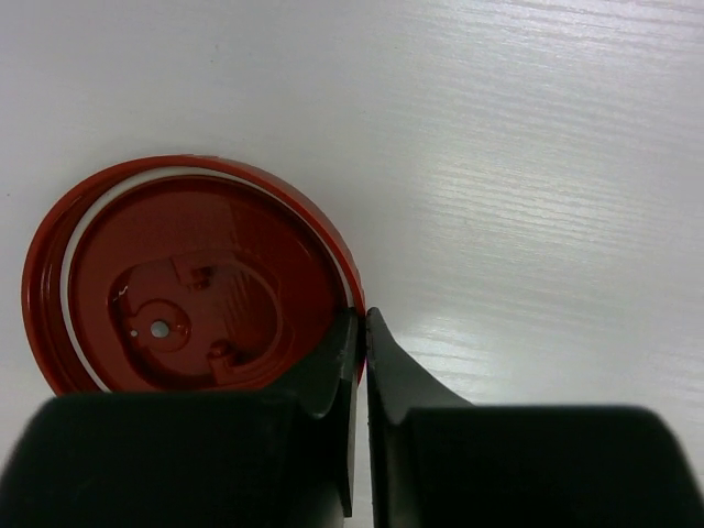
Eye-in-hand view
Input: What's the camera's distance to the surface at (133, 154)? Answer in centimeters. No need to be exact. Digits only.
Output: 14
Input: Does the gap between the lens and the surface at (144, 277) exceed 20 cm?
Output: no
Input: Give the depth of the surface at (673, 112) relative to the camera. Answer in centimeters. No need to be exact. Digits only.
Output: 13
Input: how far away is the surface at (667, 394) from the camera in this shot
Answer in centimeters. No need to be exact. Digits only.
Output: 16
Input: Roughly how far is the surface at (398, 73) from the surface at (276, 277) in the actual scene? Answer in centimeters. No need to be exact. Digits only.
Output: 8
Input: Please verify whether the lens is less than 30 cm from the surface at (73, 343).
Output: yes
